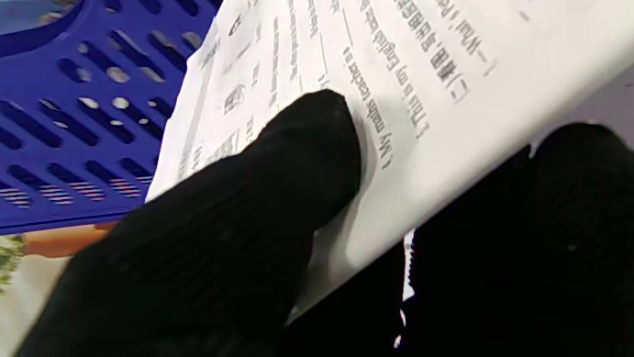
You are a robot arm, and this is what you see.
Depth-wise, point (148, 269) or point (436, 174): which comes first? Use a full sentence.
Between point (148, 269) and point (436, 174), the one more in the foreground is point (148, 269).

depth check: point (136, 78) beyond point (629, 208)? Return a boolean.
true

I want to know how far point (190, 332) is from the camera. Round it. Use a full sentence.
Point (190, 332) is at a depth of 6 centimeters.

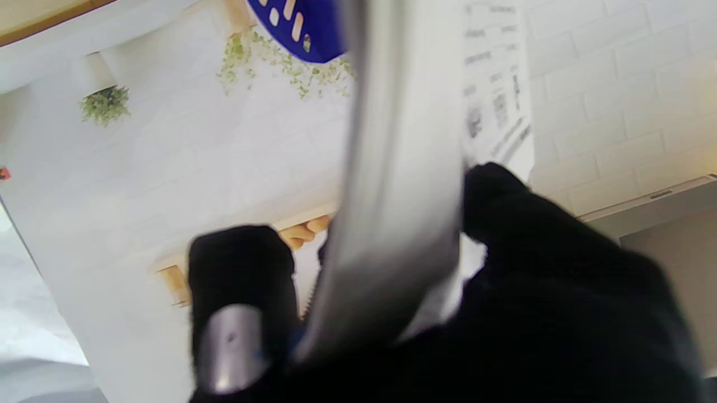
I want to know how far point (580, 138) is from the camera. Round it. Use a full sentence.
Point (580, 138) is at a depth of 48 centimeters.

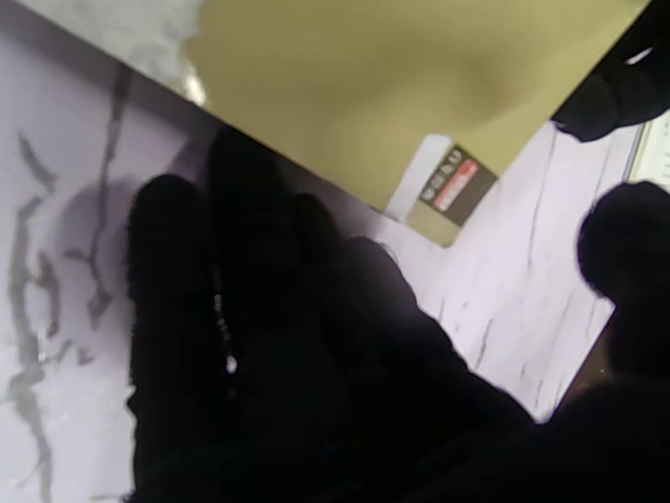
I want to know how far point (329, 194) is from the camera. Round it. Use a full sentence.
Point (329, 194) is at a depth of 14 centimeters.

